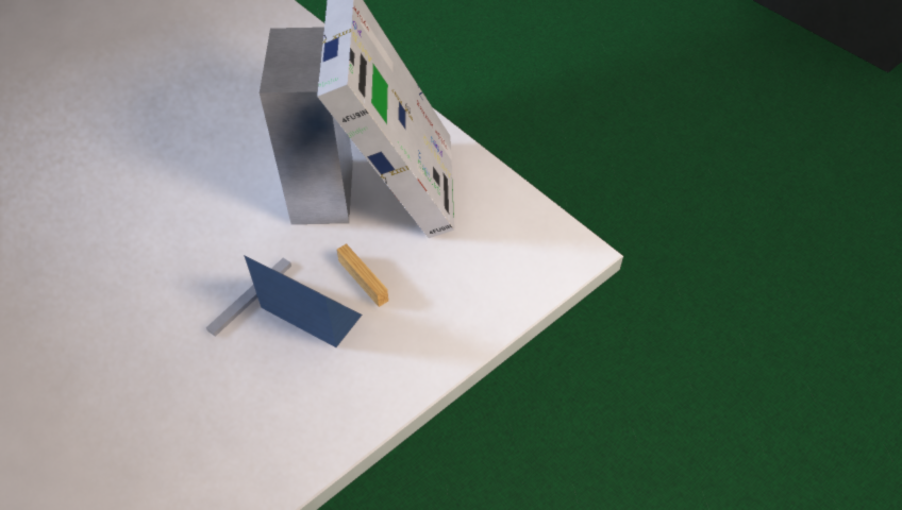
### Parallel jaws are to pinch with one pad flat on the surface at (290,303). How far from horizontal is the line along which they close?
approx. 0 degrees

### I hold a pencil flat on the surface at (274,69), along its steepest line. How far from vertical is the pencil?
approx. 90 degrees

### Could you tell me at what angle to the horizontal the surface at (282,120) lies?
approx. 90 degrees

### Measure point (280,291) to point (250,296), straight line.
approx. 75 mm

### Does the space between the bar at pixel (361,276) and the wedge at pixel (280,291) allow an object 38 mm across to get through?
no

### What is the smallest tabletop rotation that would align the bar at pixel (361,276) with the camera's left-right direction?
approx. 52 degrees

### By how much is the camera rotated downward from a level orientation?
approx. 52 degrees

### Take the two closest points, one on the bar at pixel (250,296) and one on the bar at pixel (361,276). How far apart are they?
approx. 54 mm

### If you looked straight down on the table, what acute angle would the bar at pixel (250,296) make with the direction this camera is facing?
approx. 37 degrees

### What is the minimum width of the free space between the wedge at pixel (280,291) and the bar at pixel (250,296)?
approx. 8 mm

